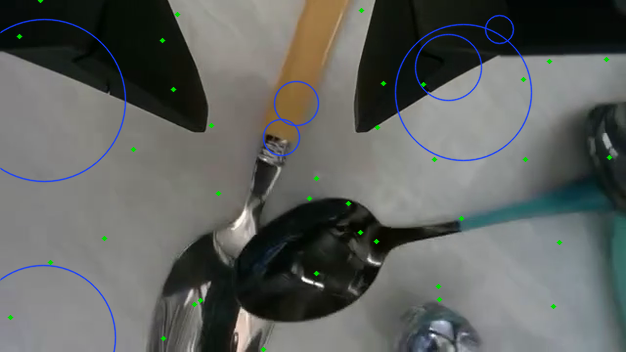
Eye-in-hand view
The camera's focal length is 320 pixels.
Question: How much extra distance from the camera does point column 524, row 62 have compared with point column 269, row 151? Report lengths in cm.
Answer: Point column 524, row 62 is 2.3 cm farther back.

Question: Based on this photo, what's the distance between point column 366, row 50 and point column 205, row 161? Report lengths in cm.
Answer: Just about 7.0 cm.

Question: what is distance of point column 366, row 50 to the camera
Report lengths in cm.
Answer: 9.2 cm or so.

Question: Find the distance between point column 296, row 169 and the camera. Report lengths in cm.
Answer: 12.5 cm.

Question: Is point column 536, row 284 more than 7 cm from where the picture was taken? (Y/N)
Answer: Y

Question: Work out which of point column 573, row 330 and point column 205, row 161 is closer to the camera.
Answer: Point column 205, row 161 is nearer.

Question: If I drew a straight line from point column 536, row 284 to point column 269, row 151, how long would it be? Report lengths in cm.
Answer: Looks like 13.1 cm.

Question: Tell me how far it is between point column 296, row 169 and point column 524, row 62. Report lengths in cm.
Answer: Roughly 11.7 cm in a straight line.

